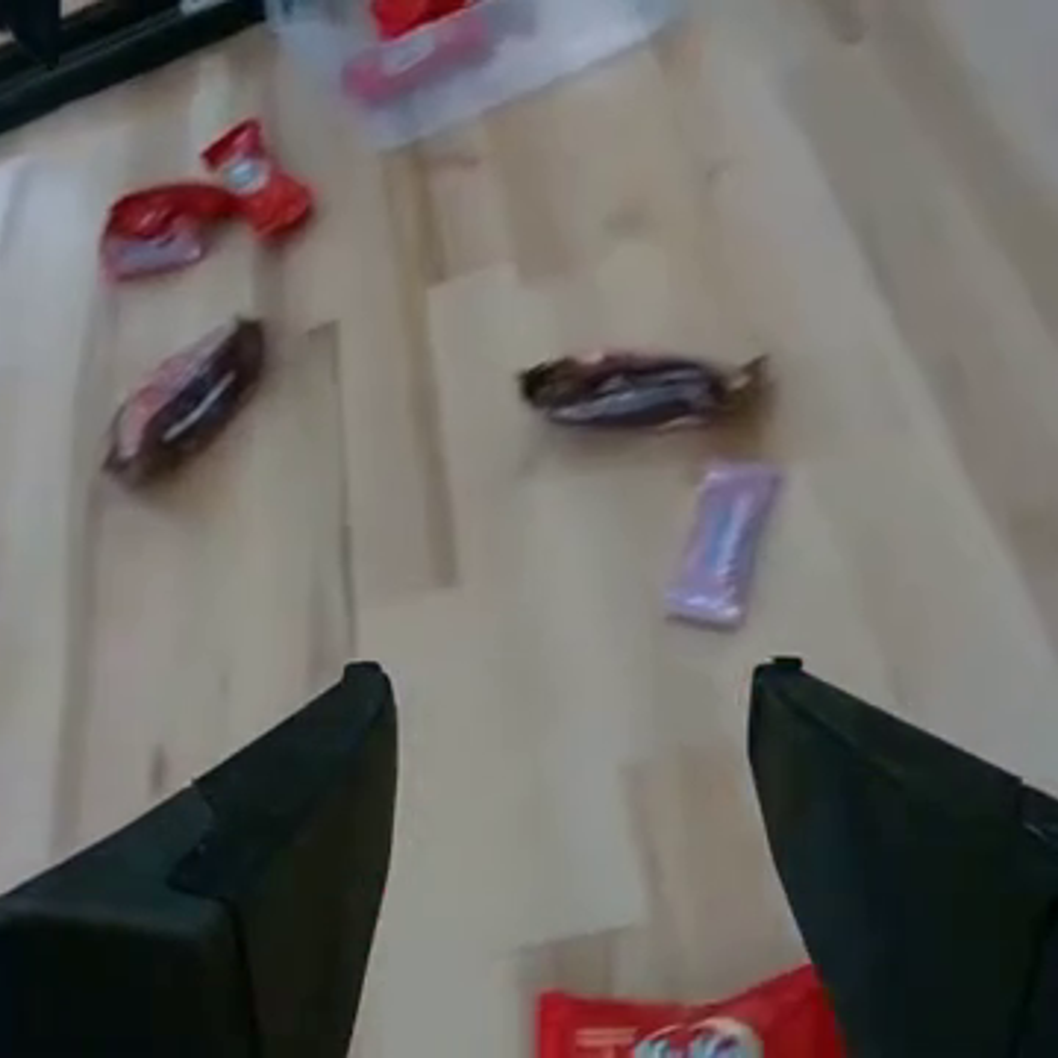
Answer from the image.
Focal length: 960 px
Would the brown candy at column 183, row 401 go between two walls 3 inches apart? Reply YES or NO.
YES
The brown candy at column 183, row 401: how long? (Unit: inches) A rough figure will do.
4
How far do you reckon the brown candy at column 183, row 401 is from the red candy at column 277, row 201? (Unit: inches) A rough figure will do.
5
